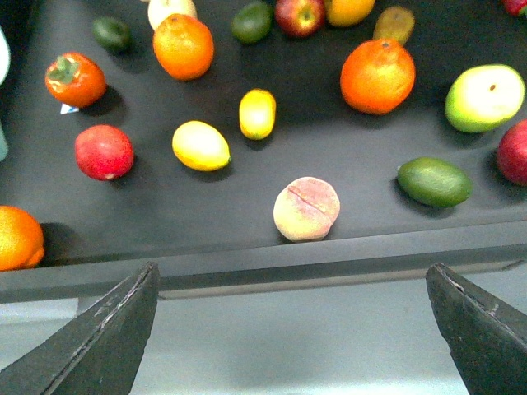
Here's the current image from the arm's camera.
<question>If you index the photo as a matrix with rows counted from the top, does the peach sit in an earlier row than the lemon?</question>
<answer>no</answer>
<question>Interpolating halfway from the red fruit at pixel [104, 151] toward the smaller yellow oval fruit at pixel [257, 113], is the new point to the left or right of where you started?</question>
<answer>right</answer>
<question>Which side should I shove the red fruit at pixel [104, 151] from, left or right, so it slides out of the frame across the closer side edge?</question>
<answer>right</answer>
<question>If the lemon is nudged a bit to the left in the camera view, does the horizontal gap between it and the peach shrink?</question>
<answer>no</answer>
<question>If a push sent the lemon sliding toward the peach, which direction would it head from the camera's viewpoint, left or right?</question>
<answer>right</answer>
